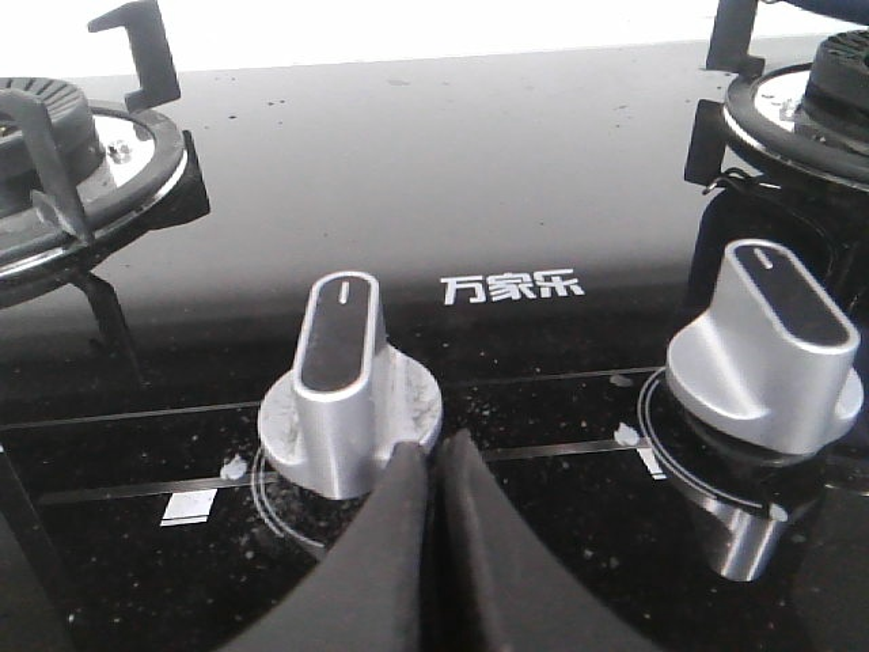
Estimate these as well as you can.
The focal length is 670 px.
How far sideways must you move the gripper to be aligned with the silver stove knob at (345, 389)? left: 0.7 inches
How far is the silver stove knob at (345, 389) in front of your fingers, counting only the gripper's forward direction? approximately 0.9 inches
